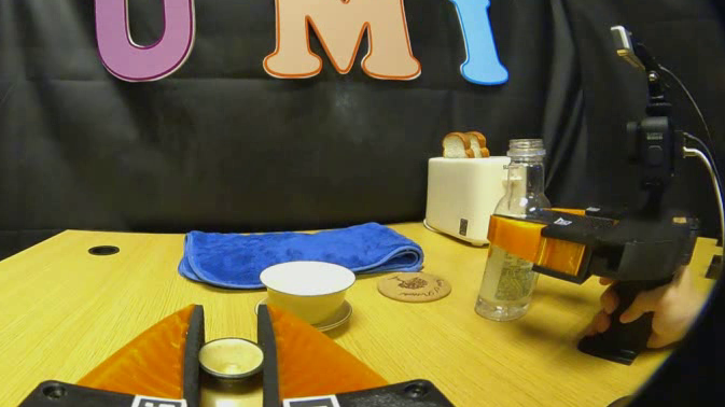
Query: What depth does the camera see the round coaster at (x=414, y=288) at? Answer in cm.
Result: It's about 42.3 cm away.
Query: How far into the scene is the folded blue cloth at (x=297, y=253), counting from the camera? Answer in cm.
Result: 46.4 cm from the camera.
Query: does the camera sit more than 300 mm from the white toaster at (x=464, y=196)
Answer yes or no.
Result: yes
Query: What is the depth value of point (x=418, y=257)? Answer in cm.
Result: Somewhere near 50.0 cm.
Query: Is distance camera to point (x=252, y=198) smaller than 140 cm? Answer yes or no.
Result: yes
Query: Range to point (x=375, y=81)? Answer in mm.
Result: Maybe 693 mm.
